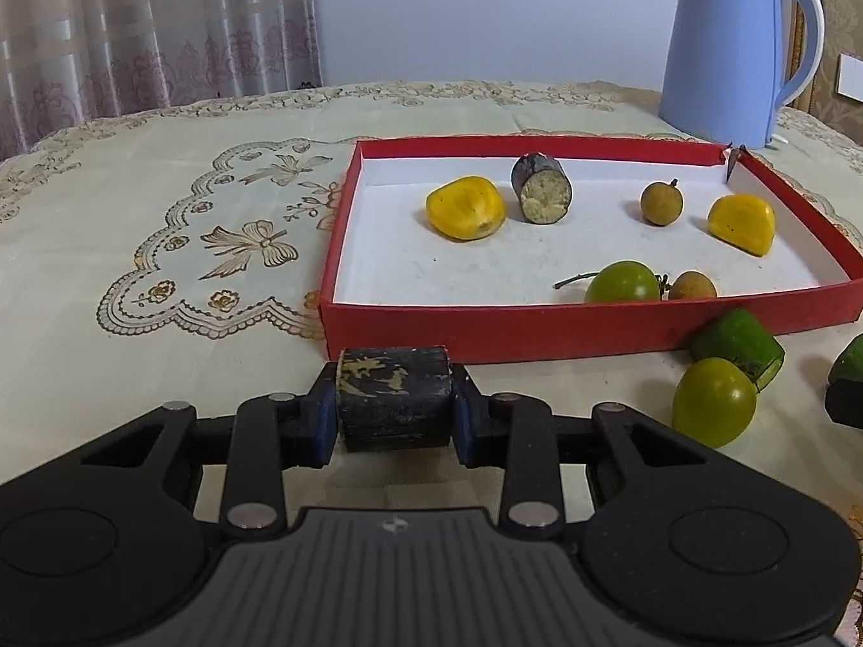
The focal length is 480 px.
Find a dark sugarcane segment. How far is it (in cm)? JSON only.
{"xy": [392, 393], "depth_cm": 13.1}
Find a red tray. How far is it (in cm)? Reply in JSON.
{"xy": [385, 257], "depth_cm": 26.8}
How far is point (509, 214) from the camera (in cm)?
30.1
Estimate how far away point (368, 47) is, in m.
1.25
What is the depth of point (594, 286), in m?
0.20
